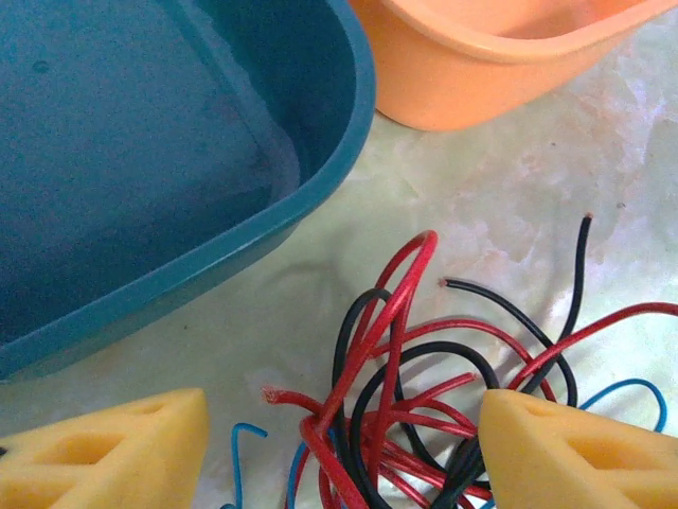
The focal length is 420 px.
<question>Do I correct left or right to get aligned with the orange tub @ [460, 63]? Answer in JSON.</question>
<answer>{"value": "right"}</answer>
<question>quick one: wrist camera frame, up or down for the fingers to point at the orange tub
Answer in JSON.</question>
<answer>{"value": "up"}</answer>
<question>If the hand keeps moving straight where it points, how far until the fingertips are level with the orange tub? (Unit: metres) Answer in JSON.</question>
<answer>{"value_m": 0.073}</answer>
